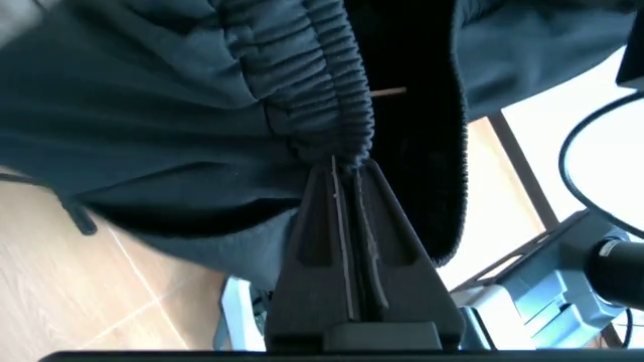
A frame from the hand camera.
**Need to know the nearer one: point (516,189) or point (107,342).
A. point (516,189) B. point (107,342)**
B

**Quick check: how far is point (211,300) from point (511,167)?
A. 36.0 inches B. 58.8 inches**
B

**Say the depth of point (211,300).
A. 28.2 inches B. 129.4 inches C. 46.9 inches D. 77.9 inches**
C

